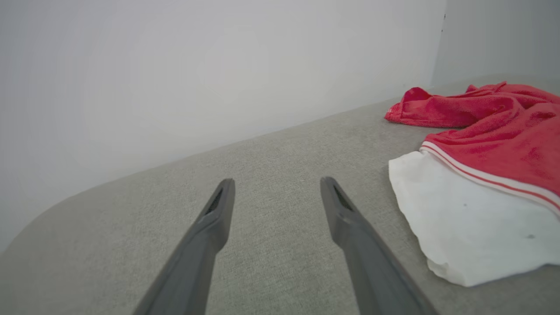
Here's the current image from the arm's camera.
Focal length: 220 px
Question: What's the camera's distance to the spot at [431, 99]? Measure in centimetres. Format: JSON
Answer: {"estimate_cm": 30.7}

Question: What's the camera's distance to the spot at [482, 36]? Measure in centimetres. Format: JSON
Answer: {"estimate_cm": 65.7}

Question: What's the camera's distance to the spot at [384, 290]? Measure in centimetres. Format: JSON
Answer: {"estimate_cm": 5.6}

Question: What's the camera's distance to the spot at [103, 294]? Measure in centimetres. Format: JSON
Answer: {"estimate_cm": 18.9}

Question: What's the camera's distance to the spot at [265, 63]? Measure in centimetres. Format: JSON
Answer: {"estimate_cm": 49.4}

